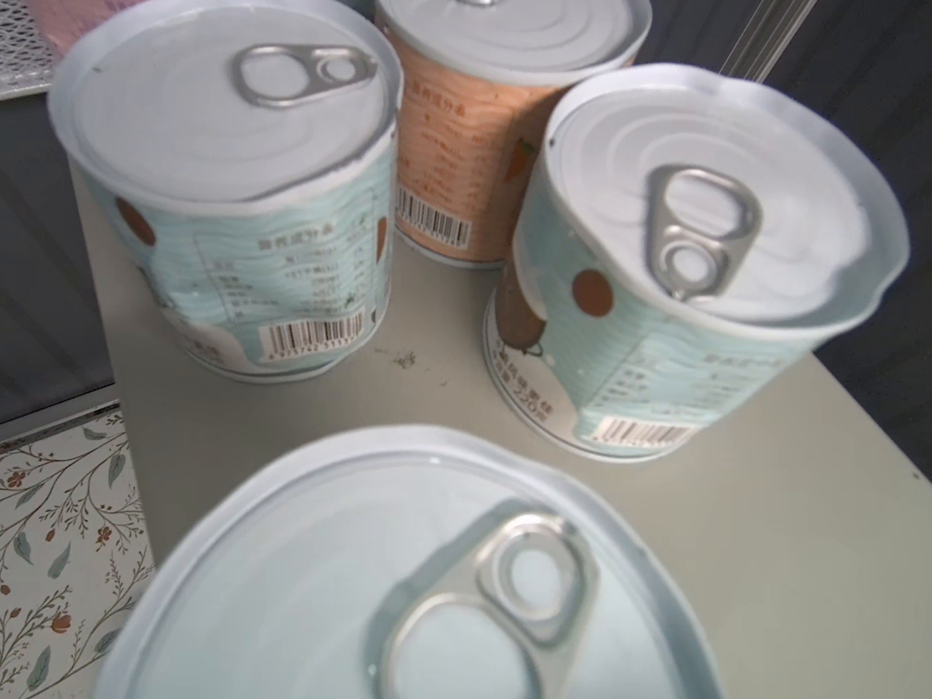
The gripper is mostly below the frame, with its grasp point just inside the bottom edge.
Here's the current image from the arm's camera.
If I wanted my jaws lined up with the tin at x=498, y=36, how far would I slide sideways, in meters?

0.03 m to the right

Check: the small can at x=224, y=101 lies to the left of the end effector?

yes

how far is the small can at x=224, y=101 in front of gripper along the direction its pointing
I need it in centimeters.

6 cm

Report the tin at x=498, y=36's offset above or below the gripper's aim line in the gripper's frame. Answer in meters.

0.11 m up

